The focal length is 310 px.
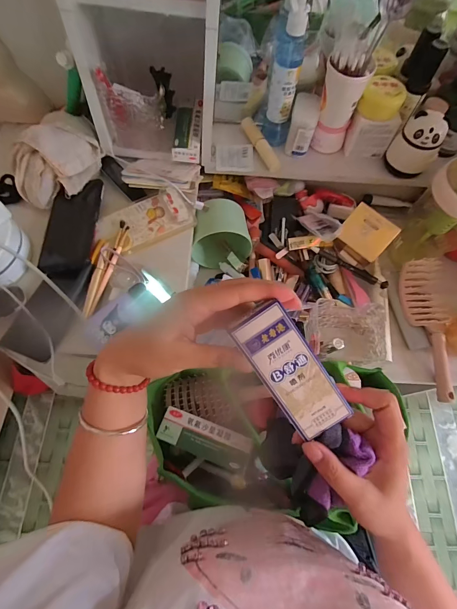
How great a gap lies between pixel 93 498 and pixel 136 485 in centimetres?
4.1

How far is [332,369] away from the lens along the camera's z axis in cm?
42.2

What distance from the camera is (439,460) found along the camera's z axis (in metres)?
1.036

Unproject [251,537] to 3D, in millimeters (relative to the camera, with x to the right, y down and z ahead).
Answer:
(20, 201, 265)

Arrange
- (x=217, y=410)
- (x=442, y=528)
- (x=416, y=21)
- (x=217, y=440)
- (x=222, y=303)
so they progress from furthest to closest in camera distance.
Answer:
(x=442, y=528), (x=416, y=21), (x=217, y=410), (x=217, y=440), (x=222, y=303)

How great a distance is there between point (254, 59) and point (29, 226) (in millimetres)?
688

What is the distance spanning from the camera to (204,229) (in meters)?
0.506

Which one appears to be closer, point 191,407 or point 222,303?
point 222,303

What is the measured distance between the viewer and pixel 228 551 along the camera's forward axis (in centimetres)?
23.9

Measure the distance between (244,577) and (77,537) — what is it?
0.141m

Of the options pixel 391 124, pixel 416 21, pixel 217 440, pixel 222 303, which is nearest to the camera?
pixel 222 303

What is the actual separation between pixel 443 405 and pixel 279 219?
986 mm

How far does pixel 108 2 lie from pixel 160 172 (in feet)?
0.652

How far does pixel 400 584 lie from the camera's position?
0.255m

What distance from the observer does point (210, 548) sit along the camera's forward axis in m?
0.244

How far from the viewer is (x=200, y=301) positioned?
9.18 inches

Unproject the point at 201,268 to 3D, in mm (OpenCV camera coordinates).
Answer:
(-50, -67, 573)

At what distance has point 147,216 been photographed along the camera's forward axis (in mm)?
482

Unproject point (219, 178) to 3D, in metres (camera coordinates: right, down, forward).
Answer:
(-0.017, -0.229, 0.561)

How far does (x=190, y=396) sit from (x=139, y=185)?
1.125ft

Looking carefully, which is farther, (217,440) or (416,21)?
(416,21)

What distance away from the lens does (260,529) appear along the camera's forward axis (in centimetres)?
28.0

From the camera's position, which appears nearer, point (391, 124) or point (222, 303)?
point (222, 303)
